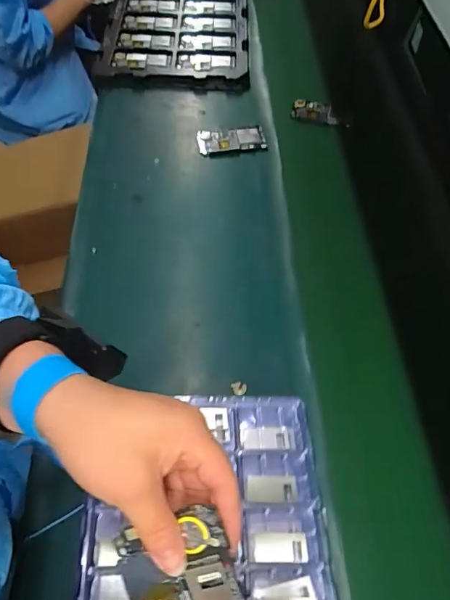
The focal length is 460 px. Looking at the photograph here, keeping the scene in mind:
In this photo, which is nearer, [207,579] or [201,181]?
[207,579]

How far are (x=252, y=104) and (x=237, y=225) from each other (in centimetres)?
29.3

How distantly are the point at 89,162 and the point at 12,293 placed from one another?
1.914 ft

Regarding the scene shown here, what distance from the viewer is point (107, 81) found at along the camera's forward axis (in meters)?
0.934

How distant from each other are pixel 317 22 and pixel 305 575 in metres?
1.407

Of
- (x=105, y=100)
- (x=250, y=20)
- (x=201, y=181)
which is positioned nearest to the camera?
(x=201, y=181)

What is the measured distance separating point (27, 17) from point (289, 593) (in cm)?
114.0

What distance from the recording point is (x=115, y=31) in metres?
1.045

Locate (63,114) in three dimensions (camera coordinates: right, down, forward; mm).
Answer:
(-408, -462, 1144)

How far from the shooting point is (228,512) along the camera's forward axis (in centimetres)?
24.6

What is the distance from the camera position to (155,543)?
0.770 feet

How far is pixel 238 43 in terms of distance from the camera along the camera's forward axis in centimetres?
104.6

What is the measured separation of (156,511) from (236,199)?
66.5 cm

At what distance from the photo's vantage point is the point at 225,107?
3.083 feet

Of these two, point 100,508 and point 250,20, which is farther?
point 250,20

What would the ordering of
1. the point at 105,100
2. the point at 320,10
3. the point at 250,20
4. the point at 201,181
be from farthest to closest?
the point at 320,10
the point at 250,20
the point at 105,100
the point at 201,181

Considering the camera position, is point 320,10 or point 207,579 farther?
point 320,10

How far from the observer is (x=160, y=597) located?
0.247 m

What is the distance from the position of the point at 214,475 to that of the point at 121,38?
105.9 cm

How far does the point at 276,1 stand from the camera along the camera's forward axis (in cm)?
136.4

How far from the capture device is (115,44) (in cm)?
101.1

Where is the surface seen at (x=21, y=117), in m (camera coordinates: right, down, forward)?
(-0.502, -0.444, 1.112)

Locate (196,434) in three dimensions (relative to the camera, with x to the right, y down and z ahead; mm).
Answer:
(-16, 72, 240)
